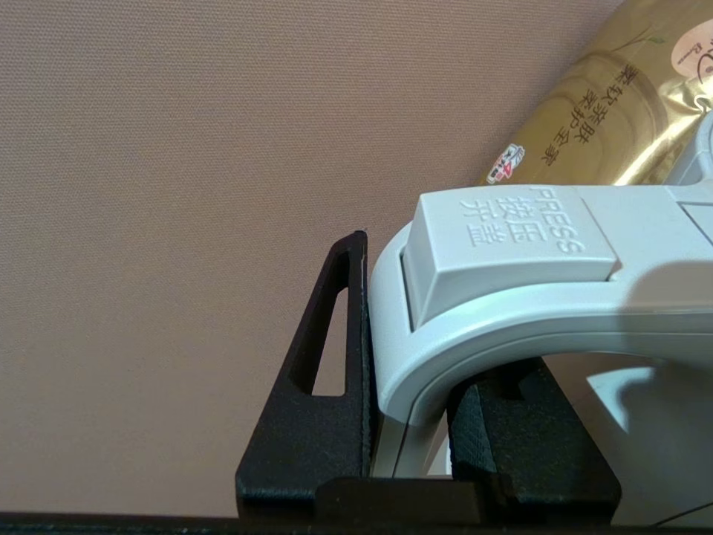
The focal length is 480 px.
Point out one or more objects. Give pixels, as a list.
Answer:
- kettle handle (515, 326)

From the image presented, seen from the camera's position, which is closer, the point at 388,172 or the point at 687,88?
the point at 687,88

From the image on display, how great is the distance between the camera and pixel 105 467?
0.38m

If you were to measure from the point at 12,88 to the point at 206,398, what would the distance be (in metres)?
0.23

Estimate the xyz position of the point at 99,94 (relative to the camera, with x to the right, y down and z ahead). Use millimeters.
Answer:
(-125, -84, 238)

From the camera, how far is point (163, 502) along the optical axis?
419 millimetres

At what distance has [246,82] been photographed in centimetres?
25.5

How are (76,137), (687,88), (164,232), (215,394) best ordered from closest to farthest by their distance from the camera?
(687,88), (76,137), (164,232), (215,394)

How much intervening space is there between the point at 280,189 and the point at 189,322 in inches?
4.36

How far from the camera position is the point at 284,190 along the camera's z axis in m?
0.29

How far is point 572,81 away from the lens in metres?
0.27

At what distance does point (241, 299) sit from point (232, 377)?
7.2cm

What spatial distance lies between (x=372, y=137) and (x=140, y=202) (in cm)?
13.8

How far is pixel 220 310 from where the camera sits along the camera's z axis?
0.33 meters

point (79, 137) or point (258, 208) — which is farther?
point (258, 208)

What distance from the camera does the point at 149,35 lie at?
23.1 cm

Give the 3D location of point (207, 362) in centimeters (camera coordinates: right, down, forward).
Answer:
(-10.6, 6.9, 34.9)

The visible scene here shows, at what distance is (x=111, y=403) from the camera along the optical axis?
34.3 cm
